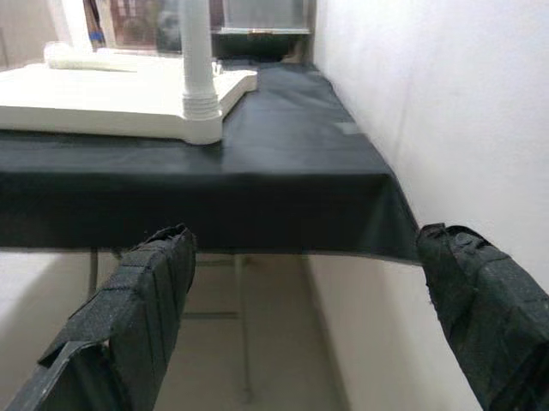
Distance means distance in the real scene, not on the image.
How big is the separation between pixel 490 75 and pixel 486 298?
0.335m

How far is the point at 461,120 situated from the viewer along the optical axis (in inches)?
14.77

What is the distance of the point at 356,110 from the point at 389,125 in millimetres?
190

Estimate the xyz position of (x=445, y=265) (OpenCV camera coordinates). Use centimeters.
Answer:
(4.3, 1.6, 8.7)

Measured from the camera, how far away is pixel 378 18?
0.581 meters

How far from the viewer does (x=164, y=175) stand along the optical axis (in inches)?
18.31

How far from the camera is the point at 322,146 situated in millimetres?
545

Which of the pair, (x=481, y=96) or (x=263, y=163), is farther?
(x=263, y=163)

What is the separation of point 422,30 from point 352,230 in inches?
10.86

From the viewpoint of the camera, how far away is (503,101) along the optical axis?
316mm

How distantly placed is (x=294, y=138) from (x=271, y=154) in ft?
0.274

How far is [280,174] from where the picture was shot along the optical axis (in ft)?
1.545

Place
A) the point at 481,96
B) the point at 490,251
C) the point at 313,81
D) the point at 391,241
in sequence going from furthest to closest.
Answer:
the point at 313,81 > the point at 391,241 > the point at 481,96 > the point at 490,251

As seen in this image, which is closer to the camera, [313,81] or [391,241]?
[391,241]

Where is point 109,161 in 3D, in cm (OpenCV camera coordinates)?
(-23.4, -6.0, 49.0)

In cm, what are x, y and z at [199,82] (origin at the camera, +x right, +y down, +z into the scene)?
(-11.3, -18.1, 51.9)

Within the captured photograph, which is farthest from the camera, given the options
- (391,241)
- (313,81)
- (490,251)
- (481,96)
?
(313,81)

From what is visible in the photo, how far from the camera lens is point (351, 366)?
2.818 ft

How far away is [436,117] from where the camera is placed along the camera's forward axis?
0.423 m

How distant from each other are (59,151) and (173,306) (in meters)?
0.526

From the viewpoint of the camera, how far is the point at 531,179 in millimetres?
290

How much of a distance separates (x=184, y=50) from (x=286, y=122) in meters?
0.231

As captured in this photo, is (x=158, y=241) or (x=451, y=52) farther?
(x=451, y=52)
